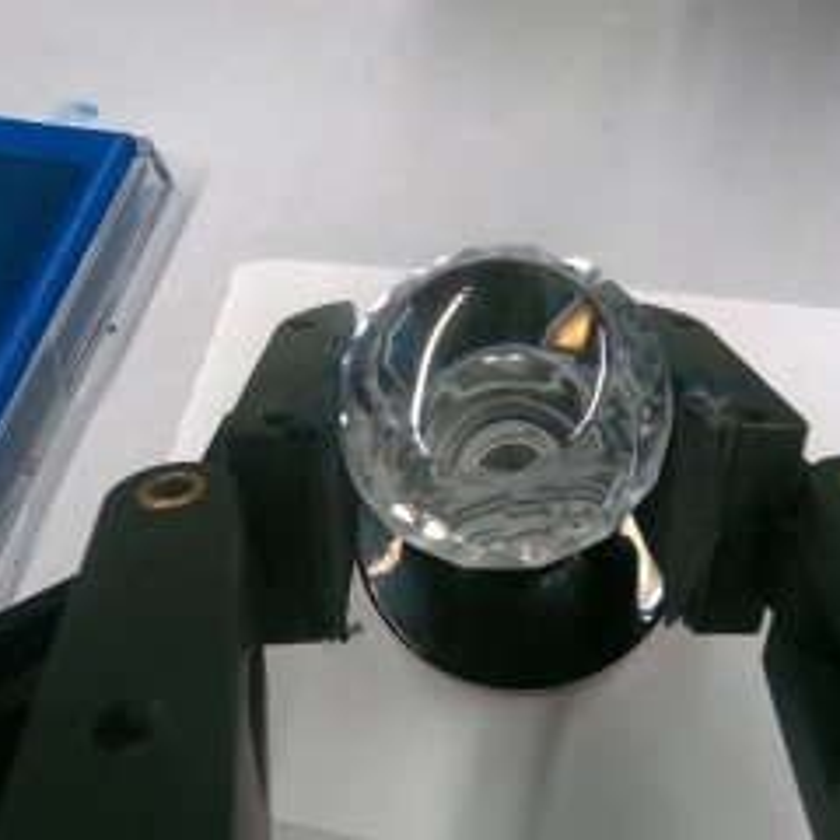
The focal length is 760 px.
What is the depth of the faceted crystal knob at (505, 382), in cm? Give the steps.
Physical size ≈ 4.1 cm
Edge pixels: (505, 250), (505, 568)
Size in pixels = 568 - 250 = 318 px
Depth = focal length × physical size / size in pixels = 760 × 4.1 / 318 = 9.8 cm
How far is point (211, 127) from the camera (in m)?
0.179
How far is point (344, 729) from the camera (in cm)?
12.3
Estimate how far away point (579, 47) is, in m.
0.177
